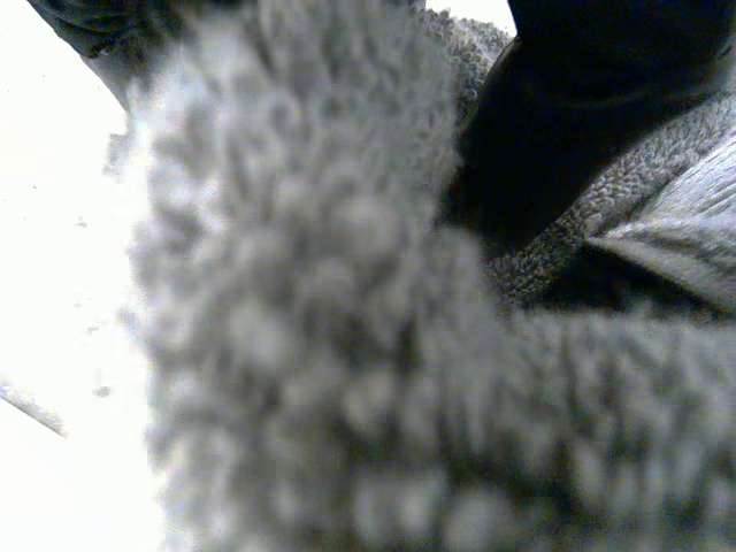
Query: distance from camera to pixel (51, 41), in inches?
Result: 18.1 inches, roughly.
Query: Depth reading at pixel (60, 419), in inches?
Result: Pixel (60, 419) sits about 21.2 inches away.
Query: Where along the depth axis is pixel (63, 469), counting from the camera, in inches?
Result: Looks like 18.8 inches.
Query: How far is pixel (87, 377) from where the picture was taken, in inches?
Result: About 21.3 inches from the camera.
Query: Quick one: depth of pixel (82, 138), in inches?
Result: 19.1 inches or so.
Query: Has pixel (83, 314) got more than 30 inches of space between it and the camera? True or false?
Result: false
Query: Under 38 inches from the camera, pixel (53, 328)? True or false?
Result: true
